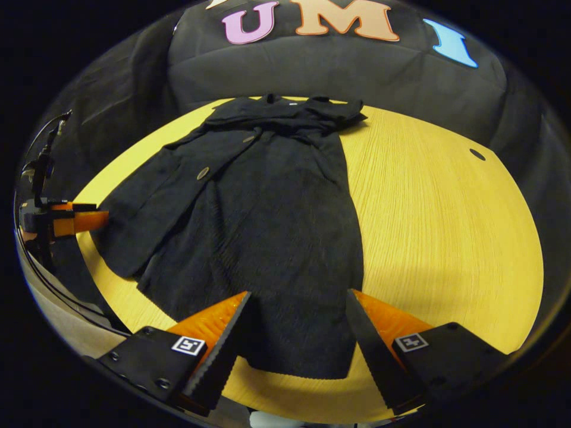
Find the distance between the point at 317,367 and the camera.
10.2 centimetres.
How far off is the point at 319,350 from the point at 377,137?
42.0 centimetres.
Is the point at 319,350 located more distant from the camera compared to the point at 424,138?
No.
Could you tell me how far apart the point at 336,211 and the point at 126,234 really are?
28.1 centimetres.
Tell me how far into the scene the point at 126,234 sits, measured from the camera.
20.4 centimetres.
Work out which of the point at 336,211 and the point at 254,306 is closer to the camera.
The point at 254,306.
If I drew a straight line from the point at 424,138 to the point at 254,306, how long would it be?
55.0 centimetres.
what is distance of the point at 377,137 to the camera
35.2 centimetres.
